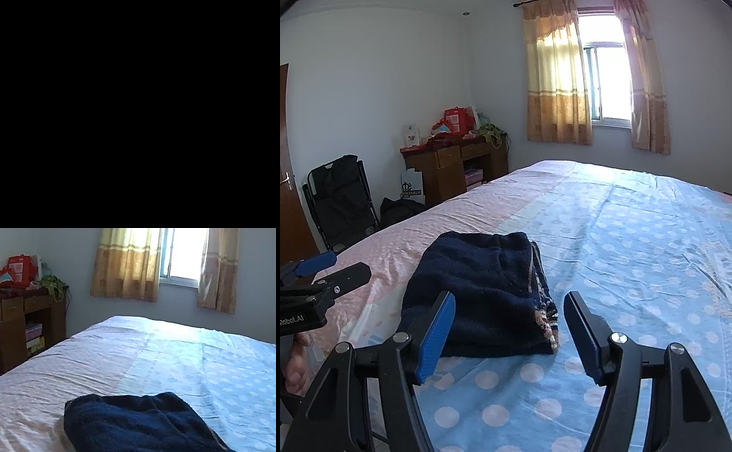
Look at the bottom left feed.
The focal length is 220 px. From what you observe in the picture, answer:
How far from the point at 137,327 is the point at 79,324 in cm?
153.7

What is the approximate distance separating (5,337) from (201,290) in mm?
1914

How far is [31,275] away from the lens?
220.0cm

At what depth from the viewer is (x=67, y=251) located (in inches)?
96.89

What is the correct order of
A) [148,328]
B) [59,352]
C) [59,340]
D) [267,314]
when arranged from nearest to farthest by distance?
[59,352]
[148,328]
[267,314]
[59,340]

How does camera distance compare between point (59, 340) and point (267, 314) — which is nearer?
point (267, 314)

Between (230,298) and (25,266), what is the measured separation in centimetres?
221.3

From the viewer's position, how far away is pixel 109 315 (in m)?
2.511

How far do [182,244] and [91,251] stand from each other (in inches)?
40.99

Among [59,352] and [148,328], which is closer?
[59,352]

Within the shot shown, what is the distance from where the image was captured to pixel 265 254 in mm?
1985

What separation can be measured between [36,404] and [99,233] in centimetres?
244.3

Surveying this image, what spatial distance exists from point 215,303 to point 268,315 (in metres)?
0.642

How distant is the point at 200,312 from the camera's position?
2.288m

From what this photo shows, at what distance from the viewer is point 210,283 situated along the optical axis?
83.46 inches

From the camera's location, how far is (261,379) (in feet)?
1.534

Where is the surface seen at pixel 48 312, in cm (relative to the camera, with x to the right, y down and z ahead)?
(-97.2, -34.3, 223.9)

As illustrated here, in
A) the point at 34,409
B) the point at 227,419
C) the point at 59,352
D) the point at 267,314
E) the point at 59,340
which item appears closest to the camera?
the point at 227,419

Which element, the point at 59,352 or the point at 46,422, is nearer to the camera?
the point at 46,422

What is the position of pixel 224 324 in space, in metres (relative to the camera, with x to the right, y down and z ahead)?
(0.941, -0.205, 2.246)

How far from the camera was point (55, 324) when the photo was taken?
7.670 ft

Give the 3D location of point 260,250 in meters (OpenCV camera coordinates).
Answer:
(1.304, -1.088, 1.988)

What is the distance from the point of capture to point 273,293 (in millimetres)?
2047
